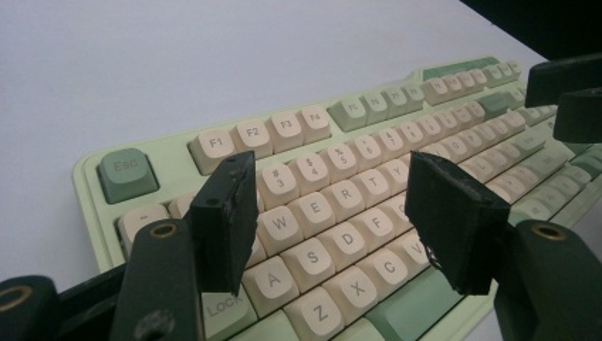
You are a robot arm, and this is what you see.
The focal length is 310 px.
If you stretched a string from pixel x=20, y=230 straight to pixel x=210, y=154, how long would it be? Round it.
9 centimeters

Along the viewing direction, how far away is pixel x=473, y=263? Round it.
6 centimeters

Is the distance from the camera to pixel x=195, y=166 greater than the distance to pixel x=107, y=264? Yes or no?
yes

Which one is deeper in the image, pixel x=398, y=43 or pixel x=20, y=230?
pixel x=398, y=43

